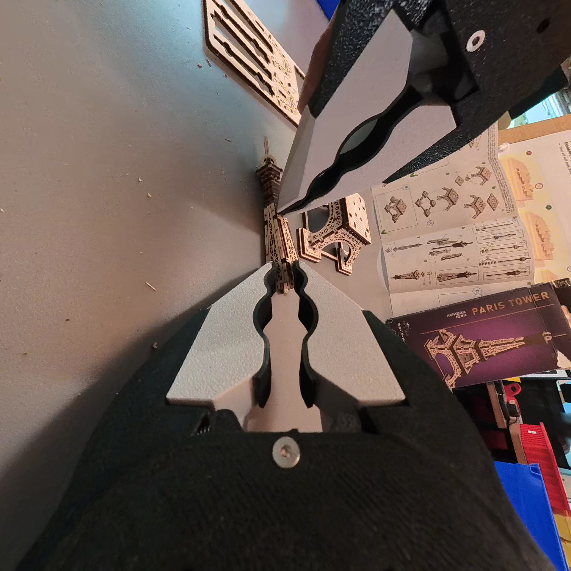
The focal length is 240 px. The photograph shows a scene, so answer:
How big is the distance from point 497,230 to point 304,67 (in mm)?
317

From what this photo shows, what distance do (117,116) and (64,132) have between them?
2.6cm

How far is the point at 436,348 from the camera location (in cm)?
28.8

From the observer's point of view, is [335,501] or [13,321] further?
[13,321]

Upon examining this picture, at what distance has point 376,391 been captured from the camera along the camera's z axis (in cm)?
6.5

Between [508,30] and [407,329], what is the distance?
10.44 inches

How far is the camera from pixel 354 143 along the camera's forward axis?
14.5 cm

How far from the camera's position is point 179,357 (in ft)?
0.24

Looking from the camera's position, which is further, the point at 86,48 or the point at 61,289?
the point at 86,48

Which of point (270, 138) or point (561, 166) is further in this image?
point (561, 166)

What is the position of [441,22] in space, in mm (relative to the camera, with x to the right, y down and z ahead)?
(57, -96, 88)

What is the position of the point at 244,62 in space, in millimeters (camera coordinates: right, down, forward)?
(-33, -179, 193)

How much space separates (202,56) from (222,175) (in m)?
0.09

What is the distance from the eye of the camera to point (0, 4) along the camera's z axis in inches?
3.44

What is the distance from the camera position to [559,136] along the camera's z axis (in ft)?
1.11

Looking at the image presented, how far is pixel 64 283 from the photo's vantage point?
8.4 centimetres

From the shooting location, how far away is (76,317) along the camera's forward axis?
0.08 m
